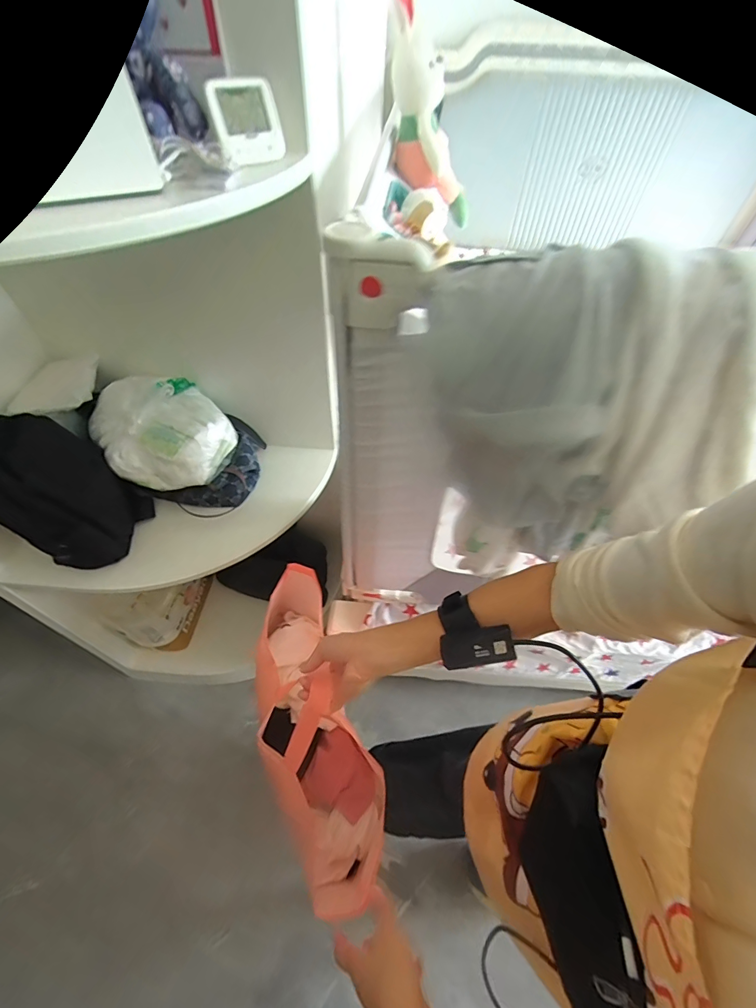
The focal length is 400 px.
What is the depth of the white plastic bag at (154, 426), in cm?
80.5
